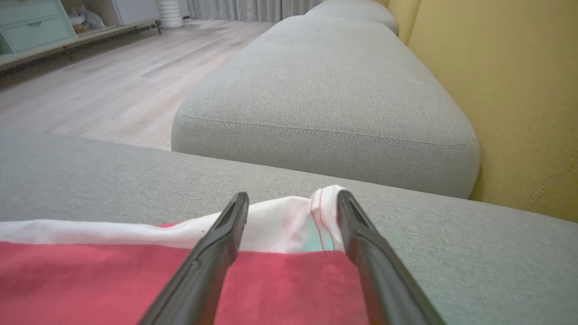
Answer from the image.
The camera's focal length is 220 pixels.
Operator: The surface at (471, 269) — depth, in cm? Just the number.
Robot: 14.9
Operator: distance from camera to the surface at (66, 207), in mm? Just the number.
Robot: 172
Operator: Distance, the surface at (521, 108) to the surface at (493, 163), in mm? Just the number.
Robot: 90
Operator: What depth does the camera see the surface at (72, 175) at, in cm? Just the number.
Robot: 20.4
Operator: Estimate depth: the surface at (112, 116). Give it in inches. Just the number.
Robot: 41.8
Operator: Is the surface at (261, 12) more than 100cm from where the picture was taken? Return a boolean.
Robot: true
